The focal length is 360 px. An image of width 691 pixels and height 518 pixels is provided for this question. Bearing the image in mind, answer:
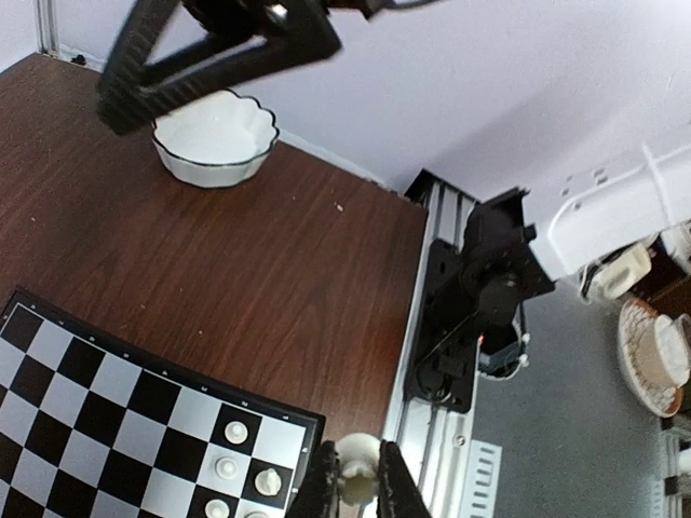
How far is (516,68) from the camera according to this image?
0.353 meters

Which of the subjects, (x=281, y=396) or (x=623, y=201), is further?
(x=281, y=396)

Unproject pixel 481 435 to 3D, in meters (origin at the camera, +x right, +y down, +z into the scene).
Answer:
(0.120, 0.159, 0.310)

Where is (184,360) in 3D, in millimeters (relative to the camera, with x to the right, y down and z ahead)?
(-134, 72, 258)

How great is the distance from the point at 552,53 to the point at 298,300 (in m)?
0.391

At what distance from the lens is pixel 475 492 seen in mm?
276

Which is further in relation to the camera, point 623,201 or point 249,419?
point 249,419

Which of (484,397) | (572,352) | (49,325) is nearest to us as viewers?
(49,325)

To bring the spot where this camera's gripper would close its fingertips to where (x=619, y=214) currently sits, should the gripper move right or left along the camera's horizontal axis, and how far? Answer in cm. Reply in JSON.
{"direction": "right", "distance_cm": 17.4}

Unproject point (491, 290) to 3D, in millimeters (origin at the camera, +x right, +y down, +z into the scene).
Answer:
(101, 16, 256)

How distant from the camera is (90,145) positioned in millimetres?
325

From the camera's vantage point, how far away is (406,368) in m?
0.325

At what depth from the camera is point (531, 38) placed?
319 mm

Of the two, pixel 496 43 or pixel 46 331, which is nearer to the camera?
pixel 46 331

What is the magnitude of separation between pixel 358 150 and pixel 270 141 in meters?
0.161

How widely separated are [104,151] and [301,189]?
0.238m

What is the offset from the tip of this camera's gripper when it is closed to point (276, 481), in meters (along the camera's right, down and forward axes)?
(-0.055, 0.093, 0.125)

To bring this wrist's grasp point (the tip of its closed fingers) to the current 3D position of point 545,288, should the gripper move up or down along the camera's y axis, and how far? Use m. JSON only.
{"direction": "up", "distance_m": 0.038}

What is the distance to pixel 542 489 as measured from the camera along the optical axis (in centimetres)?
29.6

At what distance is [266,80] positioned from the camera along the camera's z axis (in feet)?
1.402

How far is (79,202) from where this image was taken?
287 millimetres

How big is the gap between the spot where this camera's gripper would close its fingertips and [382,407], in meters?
0.217

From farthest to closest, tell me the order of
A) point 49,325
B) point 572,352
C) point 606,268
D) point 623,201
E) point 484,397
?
point 606,268 → point 572,352 → point 484,397 → point 49,325 → point 623,201

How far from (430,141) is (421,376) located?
0.305 metres

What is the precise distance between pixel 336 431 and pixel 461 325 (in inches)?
5.61

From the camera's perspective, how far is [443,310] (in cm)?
33.4

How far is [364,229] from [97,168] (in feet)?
1.008
